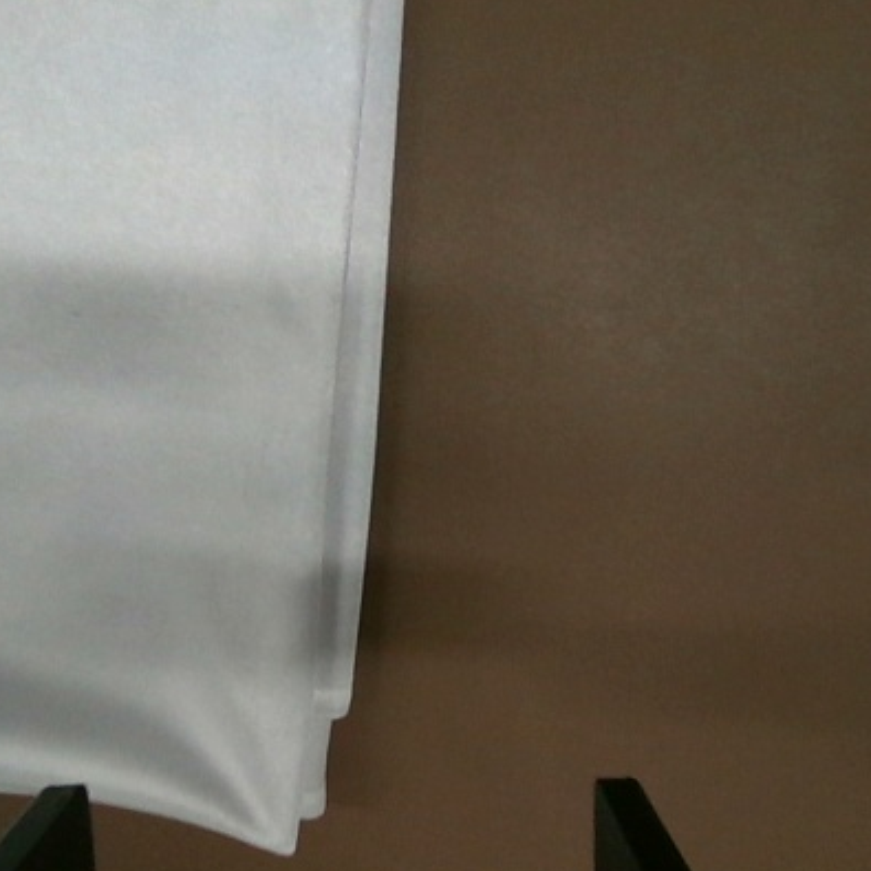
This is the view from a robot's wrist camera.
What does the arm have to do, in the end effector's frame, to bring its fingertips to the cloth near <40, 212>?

3.7 in to the left, 5.0 in up and 3.9 in forward

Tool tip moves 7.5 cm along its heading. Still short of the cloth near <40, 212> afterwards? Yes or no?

Yes

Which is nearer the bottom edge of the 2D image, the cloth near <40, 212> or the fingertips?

The fingertips

